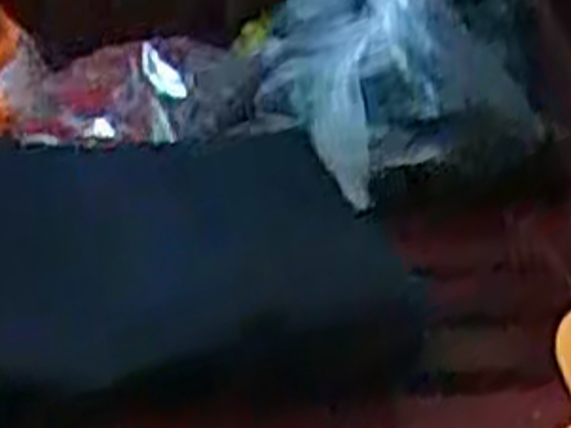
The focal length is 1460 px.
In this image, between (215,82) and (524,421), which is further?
(215,82)

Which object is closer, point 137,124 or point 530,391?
point 530,391

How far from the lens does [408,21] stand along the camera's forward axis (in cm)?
92.5

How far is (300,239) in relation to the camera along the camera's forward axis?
0.891m

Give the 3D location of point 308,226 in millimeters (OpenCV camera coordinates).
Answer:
(14, 8, 893)

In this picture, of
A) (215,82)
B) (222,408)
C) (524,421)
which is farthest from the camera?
(215,82)

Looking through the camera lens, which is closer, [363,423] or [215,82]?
[363,423]

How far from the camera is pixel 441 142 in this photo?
0.937 meters

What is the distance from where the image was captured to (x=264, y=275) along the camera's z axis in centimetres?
88.4

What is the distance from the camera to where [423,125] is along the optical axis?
3.042ft

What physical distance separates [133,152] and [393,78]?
0.168 meters

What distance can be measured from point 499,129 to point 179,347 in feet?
0.864

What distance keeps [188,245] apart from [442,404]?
0.194m

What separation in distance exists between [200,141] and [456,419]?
25.7 cm

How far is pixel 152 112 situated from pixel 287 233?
11.8 centimetres

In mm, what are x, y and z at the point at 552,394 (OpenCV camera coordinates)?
(136, 92, 755)

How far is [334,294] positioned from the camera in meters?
0.897

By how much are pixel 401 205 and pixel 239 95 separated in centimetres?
12.8

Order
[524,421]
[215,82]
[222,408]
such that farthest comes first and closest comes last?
1. [215,82]
2. [222,408]
3. [524,421]

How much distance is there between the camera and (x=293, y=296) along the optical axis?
2.915 feet

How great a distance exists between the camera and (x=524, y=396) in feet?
2.469

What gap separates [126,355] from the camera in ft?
2.740

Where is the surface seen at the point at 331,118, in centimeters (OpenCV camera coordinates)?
(2.8, -5.9, 90.2)
